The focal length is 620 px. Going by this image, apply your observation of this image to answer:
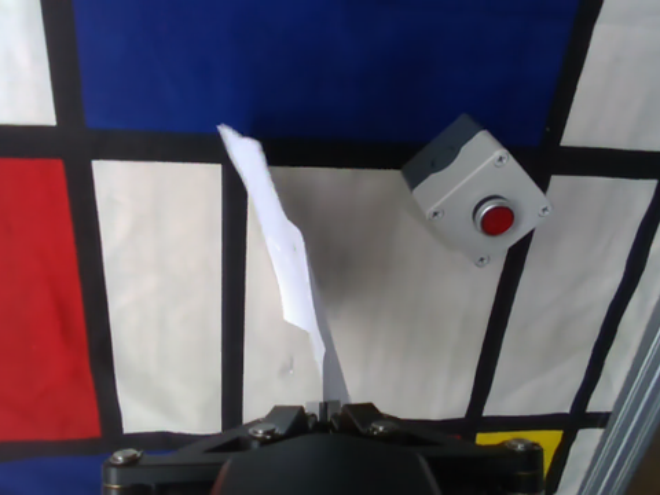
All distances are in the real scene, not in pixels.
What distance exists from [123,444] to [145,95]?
1.199 ft

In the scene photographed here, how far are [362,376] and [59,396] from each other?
0.292m

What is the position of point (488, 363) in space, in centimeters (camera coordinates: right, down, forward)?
(16.8, 12.3, 65.8)

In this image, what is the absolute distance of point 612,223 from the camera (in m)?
0.586

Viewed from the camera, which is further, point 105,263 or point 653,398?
point 653,398

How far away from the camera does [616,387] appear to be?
27.80 inches

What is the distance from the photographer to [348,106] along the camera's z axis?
0.488 m

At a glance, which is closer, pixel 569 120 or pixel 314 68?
pixel 314 68

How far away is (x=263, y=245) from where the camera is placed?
0.543m

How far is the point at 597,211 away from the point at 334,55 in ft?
0.951

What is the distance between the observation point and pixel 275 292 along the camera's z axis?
1.868 ft

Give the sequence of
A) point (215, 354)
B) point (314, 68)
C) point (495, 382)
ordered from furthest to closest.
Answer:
point (495, 382) > point (215, 354) > point (314, 68)

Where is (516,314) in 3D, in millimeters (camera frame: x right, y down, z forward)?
(188, 67, 627)

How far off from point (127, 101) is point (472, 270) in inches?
13.37

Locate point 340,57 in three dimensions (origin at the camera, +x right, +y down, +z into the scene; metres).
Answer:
(0.008, -0.144, 0.467)

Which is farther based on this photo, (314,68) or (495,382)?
(495,382)

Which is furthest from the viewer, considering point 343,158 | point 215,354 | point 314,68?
point 215,354

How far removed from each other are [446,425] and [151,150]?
439mm

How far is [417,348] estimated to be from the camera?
2.071ft

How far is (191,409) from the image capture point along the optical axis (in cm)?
62.7

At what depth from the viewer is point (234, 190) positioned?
1.677 ft

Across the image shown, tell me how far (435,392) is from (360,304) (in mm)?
152

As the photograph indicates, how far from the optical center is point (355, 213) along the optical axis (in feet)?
1.771
